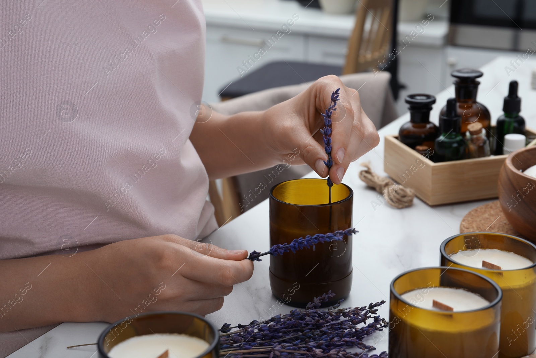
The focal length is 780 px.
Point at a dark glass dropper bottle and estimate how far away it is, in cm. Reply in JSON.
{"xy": [509, 118], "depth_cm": 104.4}
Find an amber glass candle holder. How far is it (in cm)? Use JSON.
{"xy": [302, 221], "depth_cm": 72.9}
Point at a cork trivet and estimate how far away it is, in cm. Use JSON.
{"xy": [487, 220], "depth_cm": 91.7}
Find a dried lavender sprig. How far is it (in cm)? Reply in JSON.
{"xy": [303, 243], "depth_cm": 69.5}
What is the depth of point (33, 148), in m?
0.75
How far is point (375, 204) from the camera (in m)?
0.99
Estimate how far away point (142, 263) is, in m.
0.73
